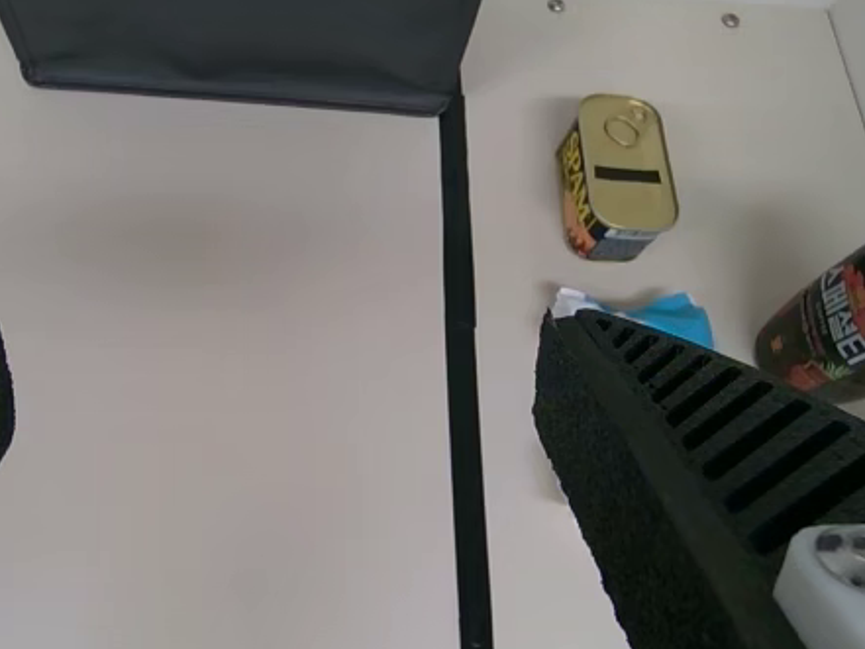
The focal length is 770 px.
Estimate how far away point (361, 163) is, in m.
0.517
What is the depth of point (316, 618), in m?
0.398
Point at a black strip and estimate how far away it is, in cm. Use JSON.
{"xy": [456, 199], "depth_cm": 51.0}
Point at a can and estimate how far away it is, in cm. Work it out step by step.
Position in the image: (612, 157)
Edge pixels: (610, 95), (624, 259)
Size in pixels = sqrt((624 - 610)^2 + (259 - 95)^2) = 165 px
Real size: about 11.0 cm
Depth = focal length * real size / size in pixels = 770 * 11.0 / 165 = 51.3 cm
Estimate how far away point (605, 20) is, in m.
0.590
